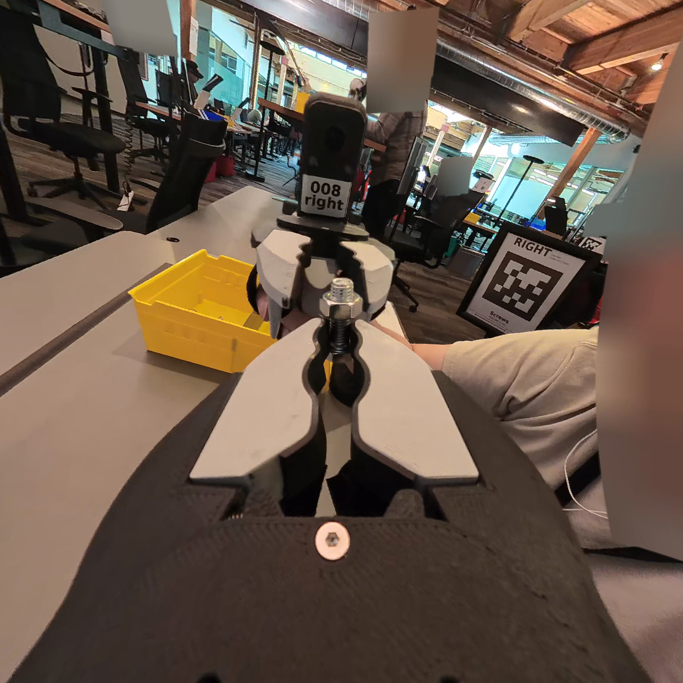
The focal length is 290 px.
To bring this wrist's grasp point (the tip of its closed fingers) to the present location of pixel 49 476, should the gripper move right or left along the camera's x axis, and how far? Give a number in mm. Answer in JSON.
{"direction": "left", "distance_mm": 283}

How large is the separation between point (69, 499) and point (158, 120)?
4.938 meters

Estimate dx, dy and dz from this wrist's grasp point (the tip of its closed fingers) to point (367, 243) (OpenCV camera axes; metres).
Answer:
(0.019, -0.061, 0.063)

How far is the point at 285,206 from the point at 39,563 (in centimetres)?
155.3

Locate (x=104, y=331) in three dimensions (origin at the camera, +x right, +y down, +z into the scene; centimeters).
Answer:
(-36.8, -1.6, 44.6)

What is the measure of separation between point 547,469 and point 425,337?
205.5 cm

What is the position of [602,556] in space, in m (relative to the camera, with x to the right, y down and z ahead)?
(0.264, 0.218, 0.290)

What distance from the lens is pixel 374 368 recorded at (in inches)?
3.77

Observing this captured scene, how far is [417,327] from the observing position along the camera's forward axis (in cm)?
244.4

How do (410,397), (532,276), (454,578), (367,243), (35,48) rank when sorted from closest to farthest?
(454,578), (410,397), (367,243), (532,276), (35,48)

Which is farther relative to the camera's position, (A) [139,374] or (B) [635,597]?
(A) [139,374]

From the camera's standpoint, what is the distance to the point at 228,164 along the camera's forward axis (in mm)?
4684

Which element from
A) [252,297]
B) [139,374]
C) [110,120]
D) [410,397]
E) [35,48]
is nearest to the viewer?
[410,397]

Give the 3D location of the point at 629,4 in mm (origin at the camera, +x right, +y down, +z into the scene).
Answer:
(3502, -4093, 3480)

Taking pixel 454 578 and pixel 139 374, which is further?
pixel 139 374

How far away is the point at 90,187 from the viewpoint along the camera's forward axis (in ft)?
7.951

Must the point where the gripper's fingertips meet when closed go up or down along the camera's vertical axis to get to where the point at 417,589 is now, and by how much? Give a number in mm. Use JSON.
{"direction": "down", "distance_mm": 47}

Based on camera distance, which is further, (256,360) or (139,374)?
(139,374)

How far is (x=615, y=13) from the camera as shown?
3.678 metres

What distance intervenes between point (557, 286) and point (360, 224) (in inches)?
49.10

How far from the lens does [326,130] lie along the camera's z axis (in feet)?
0.661

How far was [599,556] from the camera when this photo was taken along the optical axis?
0.292 meters

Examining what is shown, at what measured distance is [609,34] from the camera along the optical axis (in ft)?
13.274

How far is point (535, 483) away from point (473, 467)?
0.013 metres

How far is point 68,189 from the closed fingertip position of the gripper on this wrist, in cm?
319.0

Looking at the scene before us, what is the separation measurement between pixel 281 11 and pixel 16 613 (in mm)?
6816

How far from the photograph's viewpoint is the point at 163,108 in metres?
3.460
